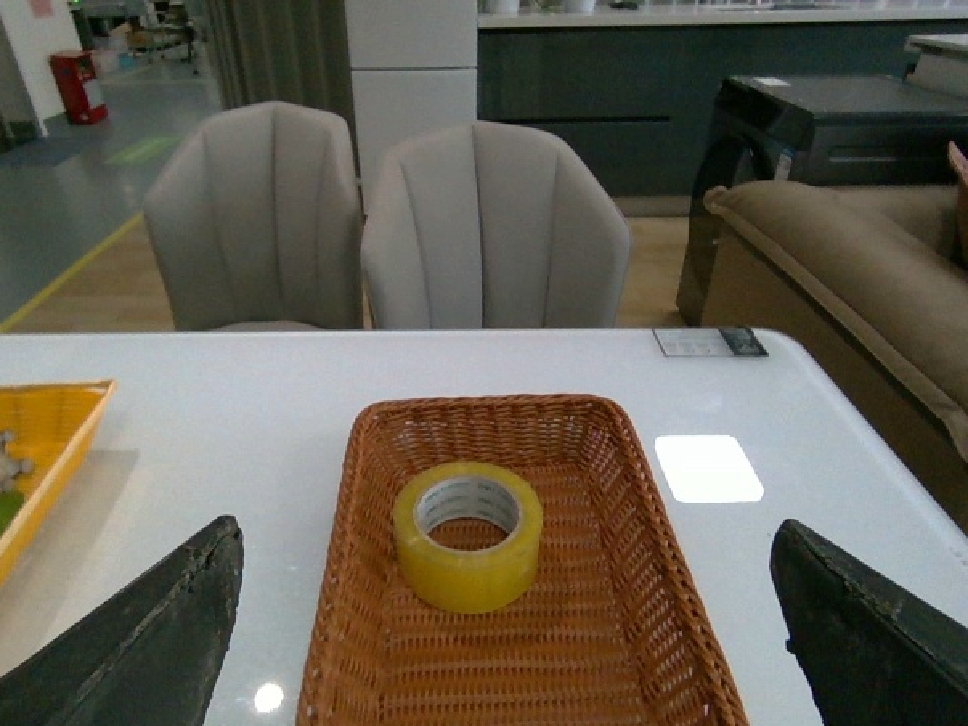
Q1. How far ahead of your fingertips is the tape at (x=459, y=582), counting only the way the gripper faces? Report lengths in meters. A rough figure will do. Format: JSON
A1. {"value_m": 0.24}

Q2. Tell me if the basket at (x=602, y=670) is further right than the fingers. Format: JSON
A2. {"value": true}

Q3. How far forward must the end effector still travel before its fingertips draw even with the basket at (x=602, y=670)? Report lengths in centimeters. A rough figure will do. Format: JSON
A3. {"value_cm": 20}

